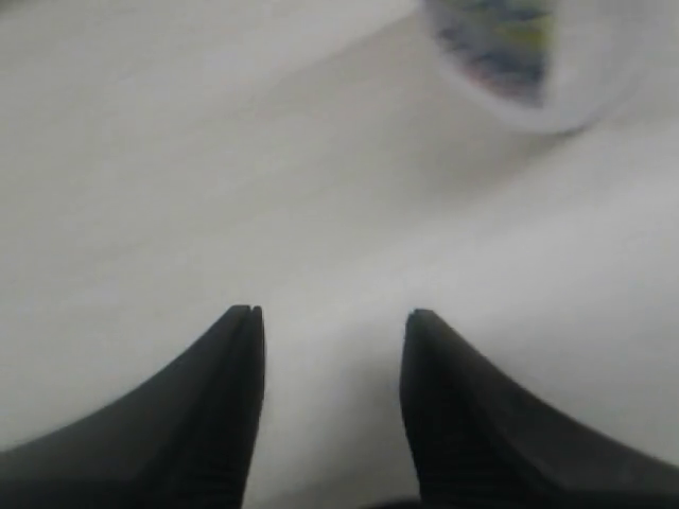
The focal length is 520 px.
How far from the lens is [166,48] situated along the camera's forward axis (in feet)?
0.712

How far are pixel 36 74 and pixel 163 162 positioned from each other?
85 millimetres

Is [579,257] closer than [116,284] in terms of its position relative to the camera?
Yes

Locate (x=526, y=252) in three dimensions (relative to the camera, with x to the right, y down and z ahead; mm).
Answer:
(58, 7, 160)

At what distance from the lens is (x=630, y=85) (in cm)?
16.1

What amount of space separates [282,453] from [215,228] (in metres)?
0.082

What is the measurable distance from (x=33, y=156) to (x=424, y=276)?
0.177 metres

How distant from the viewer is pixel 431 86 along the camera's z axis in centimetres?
17.9

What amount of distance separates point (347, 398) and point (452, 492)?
0.293 ft

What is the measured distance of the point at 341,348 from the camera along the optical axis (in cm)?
17.1

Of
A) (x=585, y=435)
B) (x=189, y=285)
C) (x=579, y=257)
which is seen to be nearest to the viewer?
(x=585, y=435)

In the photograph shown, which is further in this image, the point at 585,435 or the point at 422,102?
the point at 422,102

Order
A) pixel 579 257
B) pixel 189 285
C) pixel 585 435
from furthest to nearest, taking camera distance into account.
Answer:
pixel 189 285 > pixel 579 257 > pixel 585 435

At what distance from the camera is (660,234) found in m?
0.150

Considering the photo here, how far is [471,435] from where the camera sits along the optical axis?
0.232 ft

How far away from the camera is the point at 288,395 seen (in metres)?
0.173

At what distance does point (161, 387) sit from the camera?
79 millimetres

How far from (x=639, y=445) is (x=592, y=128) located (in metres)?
0.091

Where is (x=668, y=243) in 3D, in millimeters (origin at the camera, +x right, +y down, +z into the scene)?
(94, 4, 149)

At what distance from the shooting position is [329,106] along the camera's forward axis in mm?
188

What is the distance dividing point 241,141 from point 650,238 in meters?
0.139

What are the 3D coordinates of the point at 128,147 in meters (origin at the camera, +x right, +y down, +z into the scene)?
(-0.085, -0.034, 0.214)

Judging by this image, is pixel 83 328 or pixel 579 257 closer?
pixel 579 257
